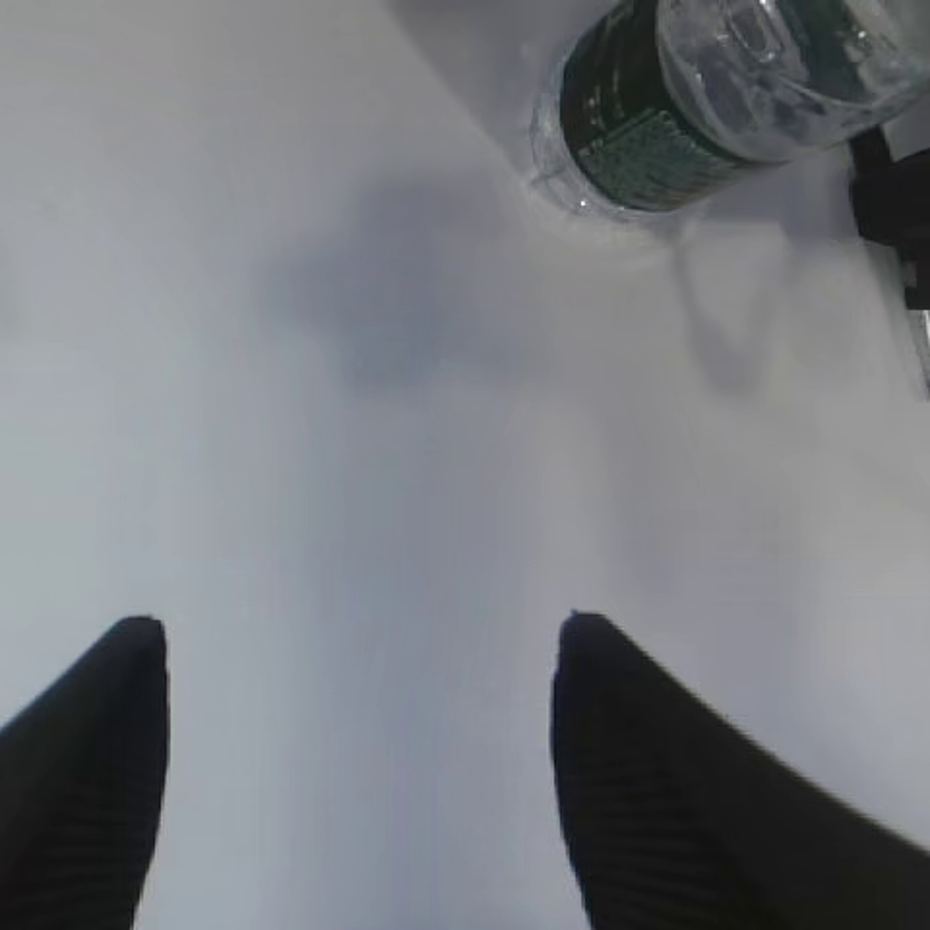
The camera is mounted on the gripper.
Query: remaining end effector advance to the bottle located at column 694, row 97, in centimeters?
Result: Around 14.8 cm.
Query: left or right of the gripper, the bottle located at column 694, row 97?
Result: Right.
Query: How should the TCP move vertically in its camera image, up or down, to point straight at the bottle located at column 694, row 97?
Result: Up.
